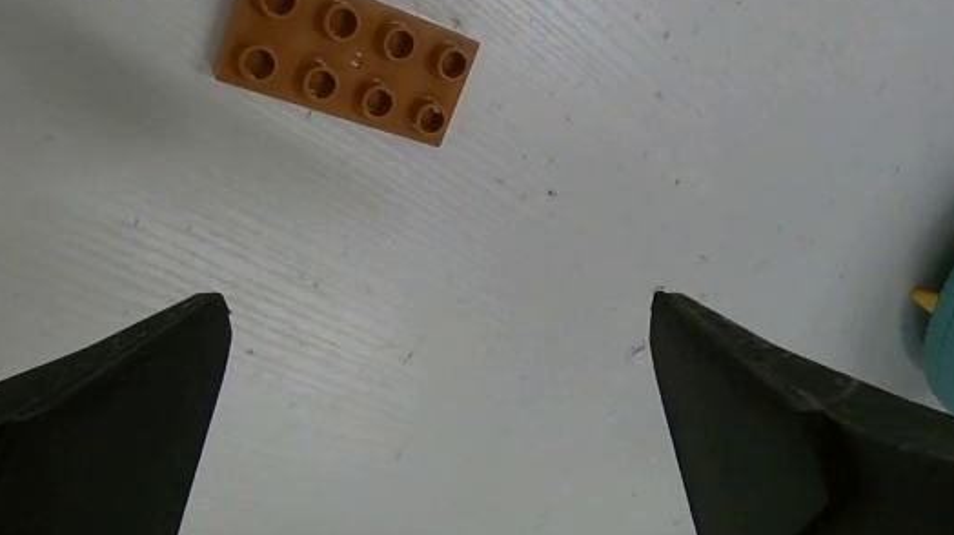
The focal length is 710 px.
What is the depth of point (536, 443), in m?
0.284
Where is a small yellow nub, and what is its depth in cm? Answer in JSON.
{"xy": [925, 301], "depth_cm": 34.6}
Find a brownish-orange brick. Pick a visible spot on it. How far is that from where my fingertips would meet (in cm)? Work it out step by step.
Where the fingertips would meet: pixel (434, 308), depth ≈ 14.9 cm
Brownish-orange brick: pixel (346, 50), depth ≈ 18.0 cm
Forward = object depth - fingertip depth = 18.0 - 14.9 = 3.1 cm
Right of the fingertips ≈ -2.3 cm
Down from the fingertips ≈ -6.2 cm
Total distance = √(forward² + right² + down²) = √(3.1² + (-2.3)² + (-6.2)²) = 7.3 cm
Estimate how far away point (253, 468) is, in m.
0.234
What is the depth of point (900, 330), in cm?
36.1
